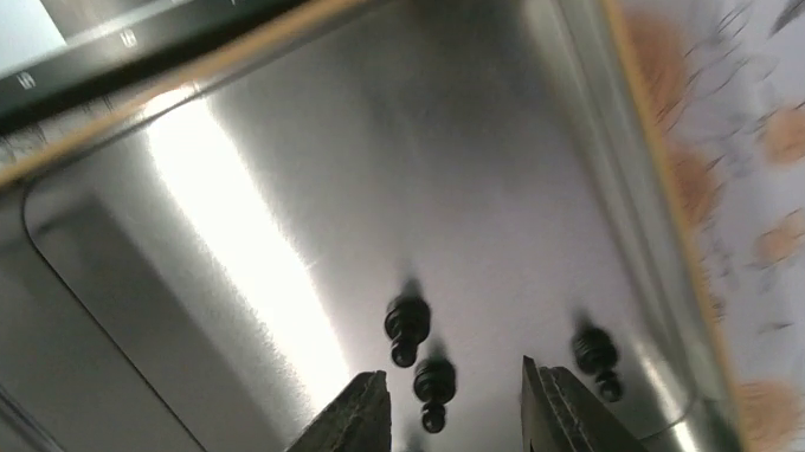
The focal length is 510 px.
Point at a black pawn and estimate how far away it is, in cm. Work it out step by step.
Pixel: (433, 385)
Edges: (434, 359), (434, 432)
Size in pixels = 432 - 359 = 73 px
Real size ≈ 2.6 cm
Depth = focal length × real size / size in pixels = 510 × 2.6 / 73 = 18.2 cm
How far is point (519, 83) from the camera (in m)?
0.149
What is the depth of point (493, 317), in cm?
17.7
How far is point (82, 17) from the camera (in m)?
0.129
